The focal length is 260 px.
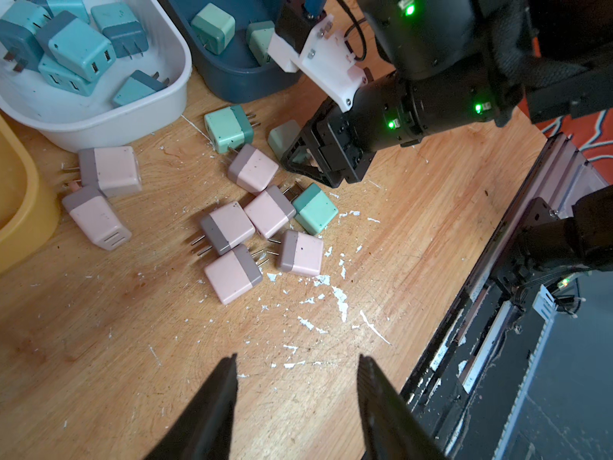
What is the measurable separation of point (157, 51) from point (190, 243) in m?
0.228

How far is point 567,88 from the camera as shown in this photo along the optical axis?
153 mm

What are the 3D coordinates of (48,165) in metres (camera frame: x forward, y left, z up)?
(0.241, 0.257, 0.060)

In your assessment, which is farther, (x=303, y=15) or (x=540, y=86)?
(x=303, y=15)

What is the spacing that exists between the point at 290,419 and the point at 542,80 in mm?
311

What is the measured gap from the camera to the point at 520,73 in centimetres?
15.0

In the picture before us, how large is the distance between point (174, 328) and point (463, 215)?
0.415 m

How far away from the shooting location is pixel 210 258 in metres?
0.268

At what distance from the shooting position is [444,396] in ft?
1.052

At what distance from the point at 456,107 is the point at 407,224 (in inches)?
7.94

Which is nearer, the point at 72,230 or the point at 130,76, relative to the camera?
the point at 72,230

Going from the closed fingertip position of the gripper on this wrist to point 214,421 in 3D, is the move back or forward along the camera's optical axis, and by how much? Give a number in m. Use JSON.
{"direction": "back", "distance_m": 0.024}

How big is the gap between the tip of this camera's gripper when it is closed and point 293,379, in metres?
0.194

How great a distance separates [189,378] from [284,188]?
21.2 centimetres

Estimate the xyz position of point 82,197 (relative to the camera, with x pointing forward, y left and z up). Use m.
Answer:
(0.209, 0.191, 0.026)

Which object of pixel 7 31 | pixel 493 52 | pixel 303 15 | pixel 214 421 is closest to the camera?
pixel 214 421

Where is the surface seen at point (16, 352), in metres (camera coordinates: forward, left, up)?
(0.201, 0.238, -0.093)

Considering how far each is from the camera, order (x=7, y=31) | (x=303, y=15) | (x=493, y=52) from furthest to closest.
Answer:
(x=7, y=31), (x=303, y=15), (x=493, y=52)

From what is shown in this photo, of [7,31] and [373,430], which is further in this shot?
[7,31]

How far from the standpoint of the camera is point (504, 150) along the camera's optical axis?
1.585 feet

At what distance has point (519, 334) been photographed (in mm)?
380

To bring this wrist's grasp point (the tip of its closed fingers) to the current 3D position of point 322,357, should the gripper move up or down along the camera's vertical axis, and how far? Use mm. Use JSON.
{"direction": "down", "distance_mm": 80}

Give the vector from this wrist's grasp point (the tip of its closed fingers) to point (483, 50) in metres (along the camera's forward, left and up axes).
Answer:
(0.057, -0.108, 0.146)

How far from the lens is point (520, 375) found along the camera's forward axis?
0.363 meters

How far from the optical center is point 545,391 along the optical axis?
36.9cm

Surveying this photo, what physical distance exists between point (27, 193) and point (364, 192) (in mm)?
336

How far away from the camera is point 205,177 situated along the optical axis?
29.0 cm
